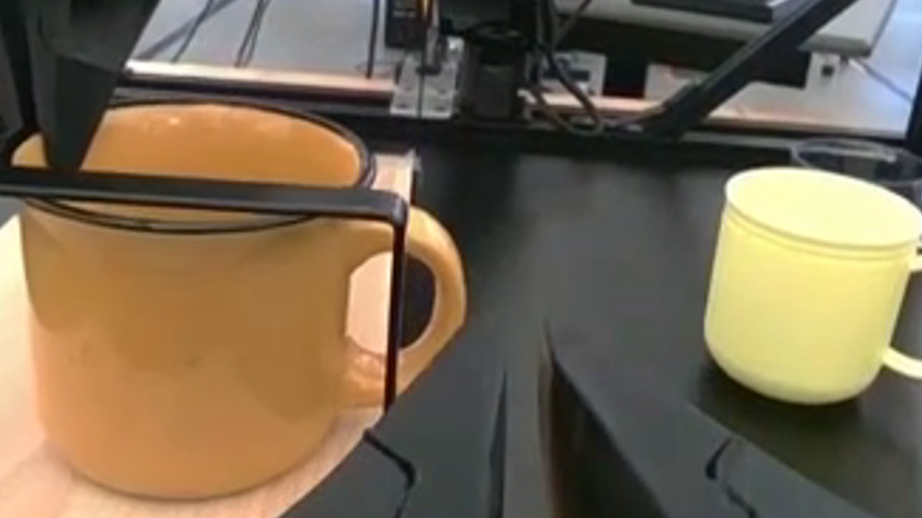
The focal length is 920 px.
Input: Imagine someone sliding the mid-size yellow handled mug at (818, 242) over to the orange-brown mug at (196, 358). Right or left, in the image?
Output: left
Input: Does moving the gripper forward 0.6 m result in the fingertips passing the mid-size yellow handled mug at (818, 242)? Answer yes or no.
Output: yes
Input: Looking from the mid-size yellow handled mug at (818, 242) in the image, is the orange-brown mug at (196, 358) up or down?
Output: down
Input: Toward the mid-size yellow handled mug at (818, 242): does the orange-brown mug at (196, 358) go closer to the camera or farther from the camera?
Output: farther
